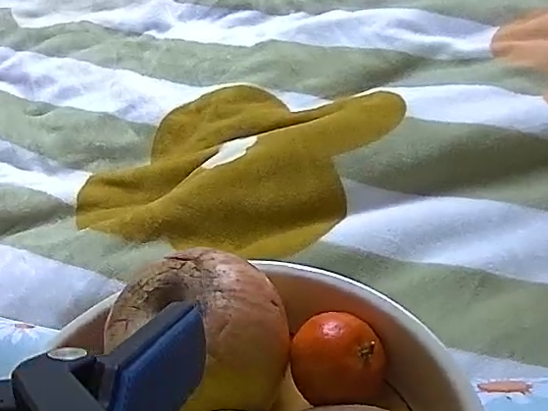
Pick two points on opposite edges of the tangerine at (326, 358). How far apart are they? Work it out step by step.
Physical size ≈ 3.6 cm
Edges: (290, 358), (385, 358)
Size in pixels = 385 − 290 = 95 px
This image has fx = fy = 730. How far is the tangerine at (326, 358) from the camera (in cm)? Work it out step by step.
Distance = focal length × physical size / size in pixels = 730 × 3.6 / 95 = 27.7 cm
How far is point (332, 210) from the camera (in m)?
0.593
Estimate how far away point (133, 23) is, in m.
0.847
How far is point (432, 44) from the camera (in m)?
0.752
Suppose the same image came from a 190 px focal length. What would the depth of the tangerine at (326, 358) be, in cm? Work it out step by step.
Distance = focal length × physical size / size in pixels = 190 × 3.6 / 95 = 7.2 cm
